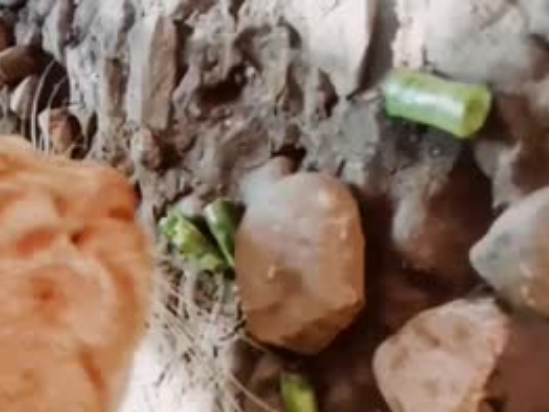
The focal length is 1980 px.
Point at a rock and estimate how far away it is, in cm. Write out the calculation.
Pixel: (300, 262)
Opposite edges: (298, 352), (304, 174)
Size in the image = √((304 − 298)² + (352 − 174)²) = 178 px
Physical size ≈ 6.1 cm
Depth = focal length × physical size ÷ size in the image = 1980 × 6.1 ÷ 178 = 67.9 cm
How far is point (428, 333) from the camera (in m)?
0.643
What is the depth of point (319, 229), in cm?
66.7
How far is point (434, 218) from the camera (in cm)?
64.4
